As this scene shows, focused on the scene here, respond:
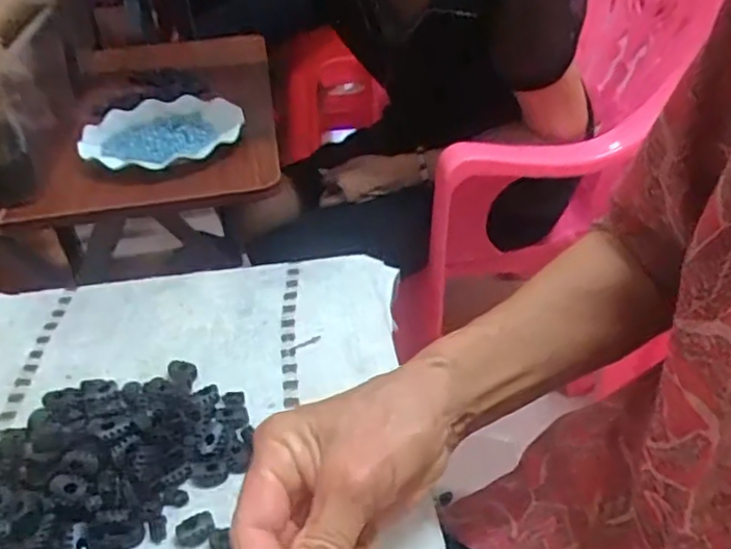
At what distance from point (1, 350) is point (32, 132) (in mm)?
292

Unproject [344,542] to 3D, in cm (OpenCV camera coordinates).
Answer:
(-0.9, 10.9, 26.1)

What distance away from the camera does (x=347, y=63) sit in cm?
139.6

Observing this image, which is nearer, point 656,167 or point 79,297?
point 656,167

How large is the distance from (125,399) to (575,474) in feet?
1.02

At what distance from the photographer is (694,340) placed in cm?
28.1

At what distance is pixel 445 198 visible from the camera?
795mm

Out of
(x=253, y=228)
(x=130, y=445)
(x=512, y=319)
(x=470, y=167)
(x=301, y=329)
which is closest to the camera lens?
(x=512, y=319)

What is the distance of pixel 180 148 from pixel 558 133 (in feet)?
1.50

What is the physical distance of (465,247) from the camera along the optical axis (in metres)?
0.86

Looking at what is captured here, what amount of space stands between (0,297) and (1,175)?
0.15 meters

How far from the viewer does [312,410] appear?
29.4 cm

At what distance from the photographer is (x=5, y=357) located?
1.673 ft

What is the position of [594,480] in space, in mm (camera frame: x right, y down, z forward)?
(146, 132, 408)

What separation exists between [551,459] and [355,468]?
25.9cm

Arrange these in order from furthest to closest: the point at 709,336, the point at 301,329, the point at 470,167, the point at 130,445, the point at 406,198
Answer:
the point at 406,198 > the point at 470,167 > the point at 301,329 > the point at 130,445 > the point at 709,336

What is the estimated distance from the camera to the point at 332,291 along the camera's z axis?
559 mm

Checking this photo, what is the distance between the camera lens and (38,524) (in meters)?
0.36

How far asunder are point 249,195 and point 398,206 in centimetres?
26.9

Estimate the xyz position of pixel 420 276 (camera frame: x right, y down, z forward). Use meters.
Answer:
(0.075, 0.002, 0.876)

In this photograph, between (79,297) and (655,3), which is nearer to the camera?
(79,297)

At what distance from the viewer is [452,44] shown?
0.75 m
